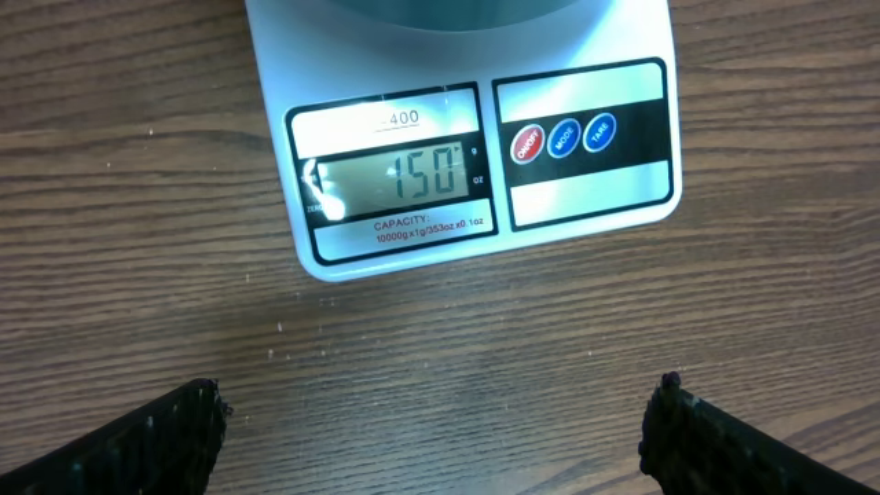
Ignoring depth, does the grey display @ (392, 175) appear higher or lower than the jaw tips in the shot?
Higher.
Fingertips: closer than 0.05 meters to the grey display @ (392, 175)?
No.
